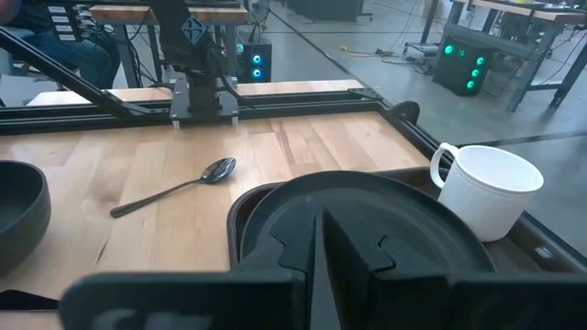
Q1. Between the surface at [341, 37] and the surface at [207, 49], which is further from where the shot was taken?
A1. surface at [341, 37]

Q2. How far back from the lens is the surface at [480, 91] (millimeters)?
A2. 3423

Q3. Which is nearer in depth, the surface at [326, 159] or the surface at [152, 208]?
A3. surface at [152, 208]

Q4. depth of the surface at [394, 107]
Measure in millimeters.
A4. 607

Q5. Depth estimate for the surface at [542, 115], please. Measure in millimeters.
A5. 2983

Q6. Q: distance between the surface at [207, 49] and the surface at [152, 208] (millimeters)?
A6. 278

